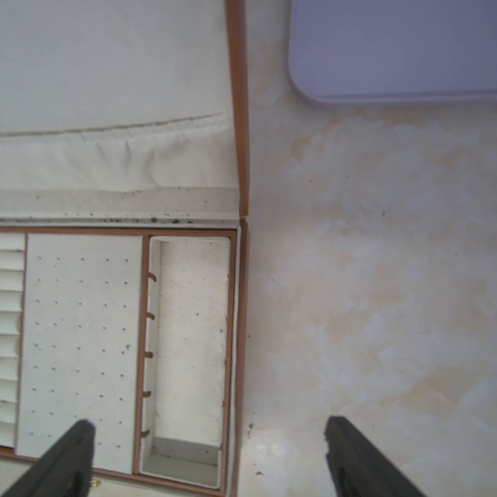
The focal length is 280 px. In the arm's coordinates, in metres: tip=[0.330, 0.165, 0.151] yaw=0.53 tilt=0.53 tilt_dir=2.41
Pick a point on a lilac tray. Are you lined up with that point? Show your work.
Lilac tray: at (371, 50)
Spot straight below the gripper: (232, 357)
Offset right in the picture: about 0.101 m
Offset up in the picture: about 0.212 m
Picture right, in the arm's axes = (cos(yaw), sin(yaw)) = (cos(0.53), sin(0.53)) = (0.863, 0.506)
Picture up, in the arm's axes = (-sin(yaw), cos(yaw)) = (-0.506, 0.863)
Move = offset right * picture right + offset up * picture up = 0.101 * (0.863, 0.506) + 0.212 * (-0.506, 0.863) = (-0.020, 0.234) m
Target = tip + move = (0.330, 0.165) + (-0.020, 0.234) = (0.310, 0.399) m
Length of the move = sqrt((-0.020)^2 + 0.234^2) = 0.235 m
Lined up (within 0.02 m)? 0.235 >= 0.02, so no
